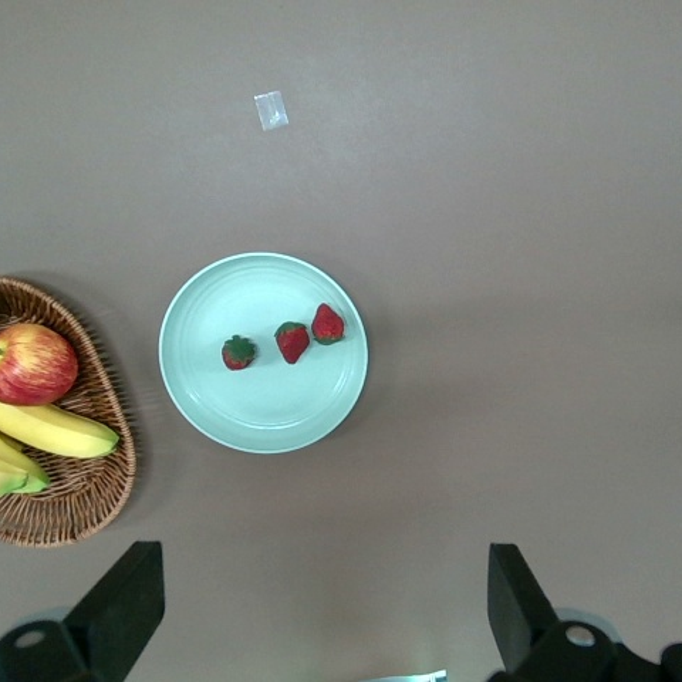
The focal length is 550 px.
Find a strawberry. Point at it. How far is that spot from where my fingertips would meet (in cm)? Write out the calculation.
Where the fingertips would meet: at (327, 555), depth ≈ 16.4 cm
Strawberry: at (293, 340), depth ≈ 50.9 cm
Forward = object depth - fingertip depth = 50.9 - 16.4 = 34.5 cm
Right of the fingertips ≈ -5.3 cm
Down from the fingertips ≈ -6.9 cm
Total distance = sqrt(forward^2 + right^2 + down^2) = sqrt(34.5^2 + (-5.3)^2 + (-6.9)^2) = 35.6 cm
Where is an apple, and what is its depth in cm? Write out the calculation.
Pixel: (27, 365)
Opposite edges: (27, 323), (27, 404)
Span in pixels = 404 - 323 = 81 px
True span ≈ 7.1 cm
Depth = focal length * true span / span in pixels = 550 * 7.1 / 81 = 48.2 cm
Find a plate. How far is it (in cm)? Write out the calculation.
Pixel: (267, 408)
Opposite edges: (159, 353), (367, 353)
Span in pixels = 367 - 159 = 208 px
True span ≈ 19.6 cm
Depth = focal length * true span / span in pixels = 550 * 19.6 / 208 = 51.8 cm
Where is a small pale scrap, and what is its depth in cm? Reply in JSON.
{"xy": [270, 107], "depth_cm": 49.4}
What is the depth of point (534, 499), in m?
0.60
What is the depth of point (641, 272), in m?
0.54
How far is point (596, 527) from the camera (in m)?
0.61
